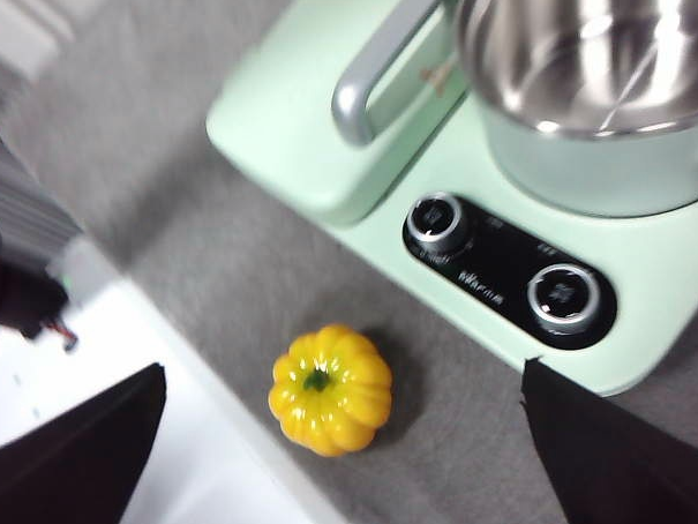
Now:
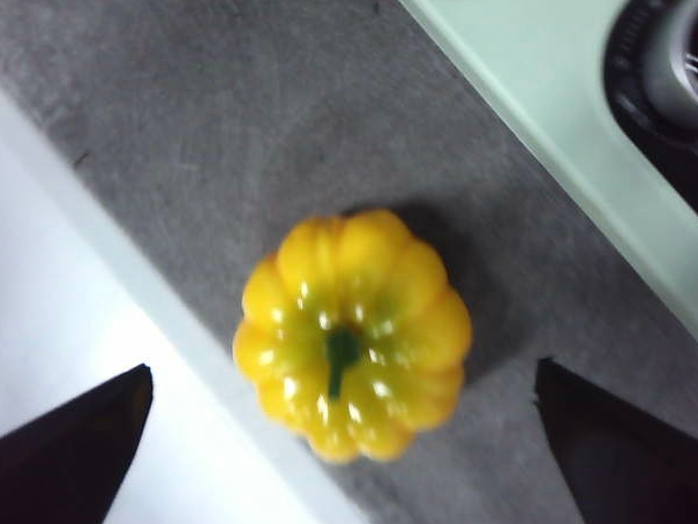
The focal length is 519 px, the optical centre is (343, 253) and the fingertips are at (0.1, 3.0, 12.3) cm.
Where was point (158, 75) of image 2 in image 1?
[241, 297]
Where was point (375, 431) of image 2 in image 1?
[339, 425]
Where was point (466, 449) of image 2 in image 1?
[415, 467]
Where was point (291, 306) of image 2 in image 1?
[294, 367]
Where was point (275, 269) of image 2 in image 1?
[288, 355]
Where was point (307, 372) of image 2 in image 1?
[302, 396]
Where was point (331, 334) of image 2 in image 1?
[312, 375]
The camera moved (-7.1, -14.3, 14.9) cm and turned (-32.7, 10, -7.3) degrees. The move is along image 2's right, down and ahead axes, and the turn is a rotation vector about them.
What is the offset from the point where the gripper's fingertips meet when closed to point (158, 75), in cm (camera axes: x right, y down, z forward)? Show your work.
In image 1: (241, 297)
Lens distortion: small
Corrected for the turn = (241, 297) rotated by (32.7, -10, 7.3) degrees = (134, -52)
Disparity in y = -52 − 75 = -127 px
Pixels from centre = -52 − 253 = -305 px
Depth = (focal length × move down − pixels from centre × move ahead) ÷ disparity = (519 × (-14.3) − (-305) × 14.9) ÷ (-127) = (-7421.7 − (-4544.5)) ÷ (-127) = -2877.2 ÷ (-127) = 22.7 cm
Right of the camera = (x − centre x) × depth ÷ focal length = (158 − 343) × 22.7 ÷ 519 = -8.1 cm
Down from the camera = (y − centre y) × depth ÷ focal length = (75 − 253) × 22.7 ÷ 519 = -7.8 cm
From the fingertips = (right, down, depth) − fingertips = (-8.1, -7.8, 22.7) − (0.1, 3.0, 12.3) = (-8.2, -10.8, 10.4) cm
Between the fingers? no
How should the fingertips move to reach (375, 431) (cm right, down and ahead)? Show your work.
In image 1: (339, 425)
Lens distortion: small
Corrected for the turn = (339, 425) rotated by (32.7, -10, 7.3) degrees = (243, 112)
Disparity in y = 112 − 431 = -319 px
Pixels from centre = 112 − 253 = -141 px
Depth = (focal length × move down − pixels from centre × move ahead) ÷ disparity = (519 × (-14.3) − (-141) × 14.9) ÷ (-319) = (-7421.7 − (-2100.9)) ÷ (-319) = -5320.8 ÷ (-319) = 16.7 cm
Right of the camera = (x − centre x) × depth ÷ focal length = (375 − 343) × 16.7 ÷ 519 = 1.0 cm
Down from the camera = (y − centre y) × depth ÷ focal length = (431 − 253) × 16.7 ÷ 519 = 5.7 cm
From the fingertips = (right, down, depth) − fingertips = (1.0, 5.7, 16.7) − (0.1, 3.0, 12.3) = (0.9, 2.7, 4.4) cm
Between the fingers? no
